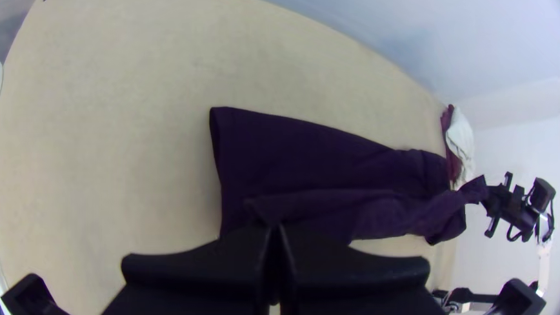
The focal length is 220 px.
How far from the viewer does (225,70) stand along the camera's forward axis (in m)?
0.235

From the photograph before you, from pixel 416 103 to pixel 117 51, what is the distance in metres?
0.620

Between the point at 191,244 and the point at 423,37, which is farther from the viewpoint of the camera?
the point at 423,37

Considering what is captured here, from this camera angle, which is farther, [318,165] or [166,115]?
[318,165]

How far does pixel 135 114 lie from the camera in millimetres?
181

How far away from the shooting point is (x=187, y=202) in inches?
7.84

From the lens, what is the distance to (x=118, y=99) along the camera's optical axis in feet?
0.565

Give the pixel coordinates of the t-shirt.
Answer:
(302, 148)

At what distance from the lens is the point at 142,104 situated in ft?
0.609

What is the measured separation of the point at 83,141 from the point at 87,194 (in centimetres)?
5.1

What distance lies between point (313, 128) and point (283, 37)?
140mm

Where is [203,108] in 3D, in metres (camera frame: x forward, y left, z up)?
(0.218, 0.079, 0.051)

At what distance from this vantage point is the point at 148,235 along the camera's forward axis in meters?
0.174

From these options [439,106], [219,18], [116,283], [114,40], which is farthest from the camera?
[439,106]

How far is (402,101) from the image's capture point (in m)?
0.444

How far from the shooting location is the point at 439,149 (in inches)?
21.78

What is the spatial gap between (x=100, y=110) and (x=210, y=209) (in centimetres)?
15.2

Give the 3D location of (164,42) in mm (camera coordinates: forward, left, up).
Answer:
(200, 127, 130)
